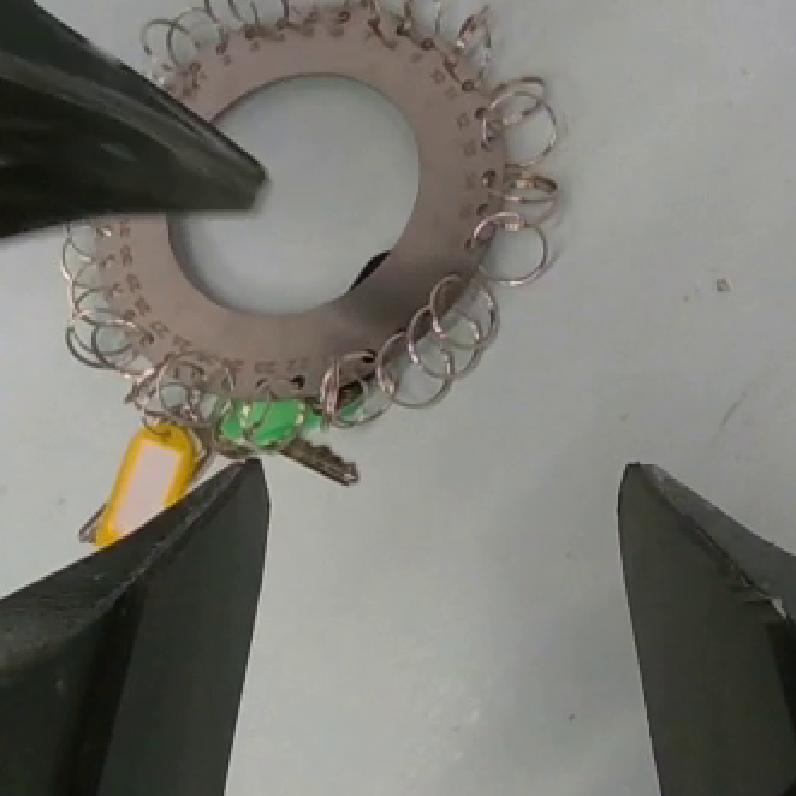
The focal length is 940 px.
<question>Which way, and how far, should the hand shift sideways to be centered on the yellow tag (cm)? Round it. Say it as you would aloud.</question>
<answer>Nine centimetres left</answer>
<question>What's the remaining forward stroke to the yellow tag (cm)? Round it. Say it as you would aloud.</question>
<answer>Nine centimetres</answer>
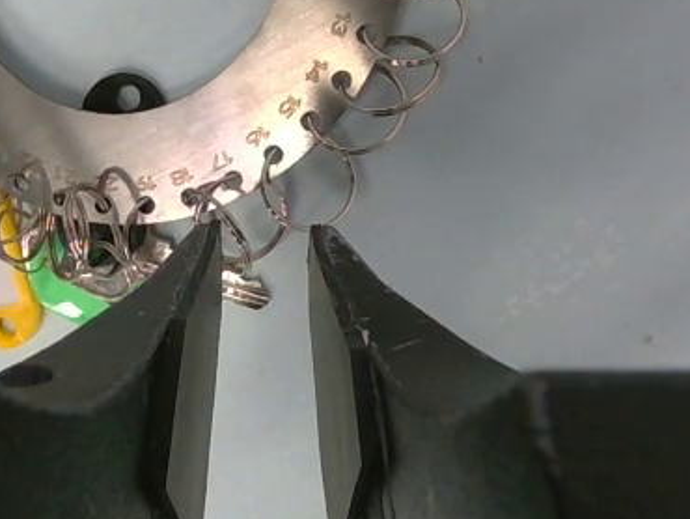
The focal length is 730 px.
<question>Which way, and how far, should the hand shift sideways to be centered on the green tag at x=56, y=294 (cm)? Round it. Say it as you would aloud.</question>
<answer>Six centimetres left</answer>
